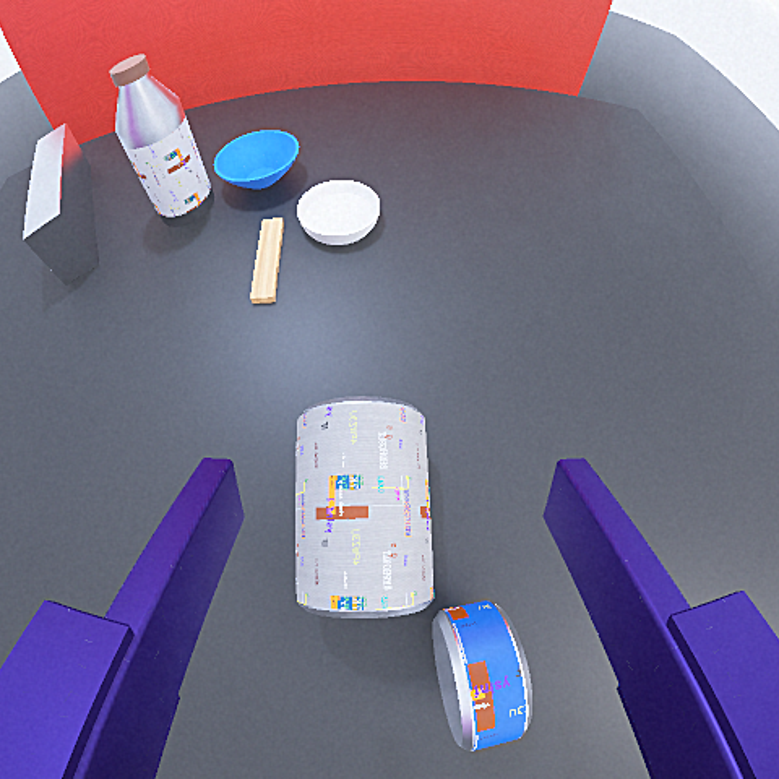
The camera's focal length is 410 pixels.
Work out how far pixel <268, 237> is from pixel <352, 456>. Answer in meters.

0.22 m

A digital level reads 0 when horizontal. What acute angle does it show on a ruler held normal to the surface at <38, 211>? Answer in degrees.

90 degrees

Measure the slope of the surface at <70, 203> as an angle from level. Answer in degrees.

90 degrees

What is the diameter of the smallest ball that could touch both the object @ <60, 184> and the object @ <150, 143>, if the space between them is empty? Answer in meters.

0.08 m

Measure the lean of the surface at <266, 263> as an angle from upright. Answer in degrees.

89 degrees

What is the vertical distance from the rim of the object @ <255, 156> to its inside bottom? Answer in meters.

0.03 m

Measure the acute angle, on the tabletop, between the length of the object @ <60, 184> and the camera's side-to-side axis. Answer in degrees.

59 degrees

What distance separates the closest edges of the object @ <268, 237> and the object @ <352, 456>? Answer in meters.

0.11 m

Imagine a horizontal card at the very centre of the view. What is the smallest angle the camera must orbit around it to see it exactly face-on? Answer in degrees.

21 degrees

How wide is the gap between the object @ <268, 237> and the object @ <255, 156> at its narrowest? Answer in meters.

0.04 m

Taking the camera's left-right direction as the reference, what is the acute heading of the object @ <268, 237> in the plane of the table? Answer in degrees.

87 degrees

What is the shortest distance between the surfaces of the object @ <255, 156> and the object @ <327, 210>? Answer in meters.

0.03 m

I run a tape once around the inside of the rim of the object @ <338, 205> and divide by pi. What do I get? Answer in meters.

0.07 m

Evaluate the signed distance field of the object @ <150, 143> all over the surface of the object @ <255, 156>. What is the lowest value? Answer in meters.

0.01 m

